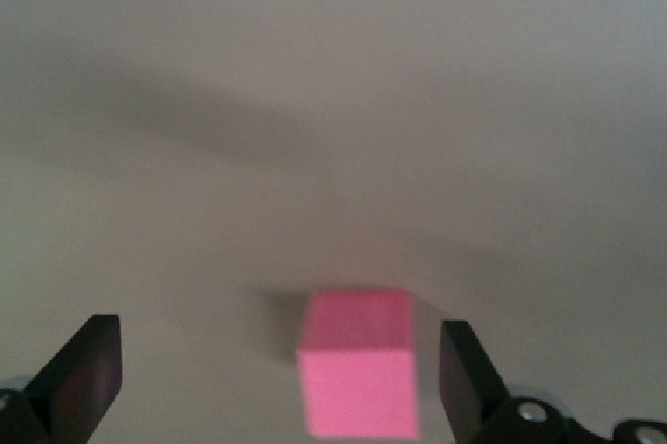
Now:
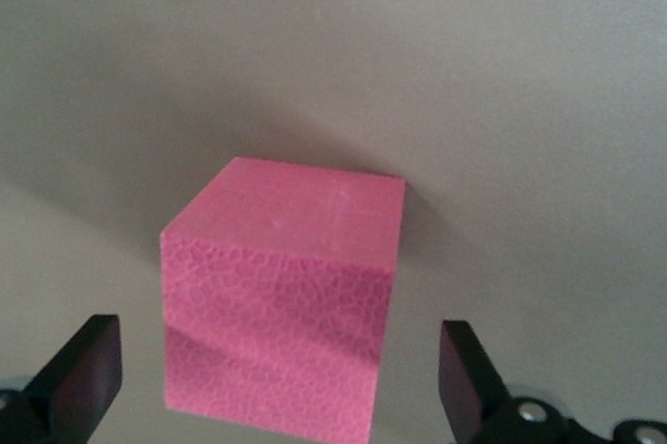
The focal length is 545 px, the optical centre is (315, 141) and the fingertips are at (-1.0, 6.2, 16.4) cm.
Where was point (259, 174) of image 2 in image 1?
[334, 304]
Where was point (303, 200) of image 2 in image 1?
[359, 316]
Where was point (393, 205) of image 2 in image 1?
[405, 309]
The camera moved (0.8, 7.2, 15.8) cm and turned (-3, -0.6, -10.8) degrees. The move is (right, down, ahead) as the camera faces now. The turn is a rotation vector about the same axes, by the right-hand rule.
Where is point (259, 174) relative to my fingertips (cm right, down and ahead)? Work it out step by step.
Same point in image 1: (334, 304)
Lens distortion: small
With the camera's turn undone = (334, 304) rotated by (3, 0.6, 10.8) degrees = (312, 275)
Disparity in y = 275 - 174 = 101 px
Pixels from centre = 275 - 141 = 134 px
Depth = (focal length * move down - pixels from centre * move ahead) / disparity = (545 * 7.2 - 134 * 15.8) / 101 = (3924 - 2117.2) / 101 = 1806.8 / 101 = 17.9 cm
Right of the camera = (x - centre x) * depth / focal length = (259 - 315) * 17.9 / 545 = -1.8 cm
Down from the camera = (y - centre y) * depth / focal length = (174 - 141) * 17.9 / 545 = 1.1 cm
Offset = (right, down, depth) - fingertips = (-1.8, 1.1, 17.9) - (-1.0, 6.2, 16.4) = (-0.8, -5.1, 1.5) cm
Would the fingertips close on that exact spot? no
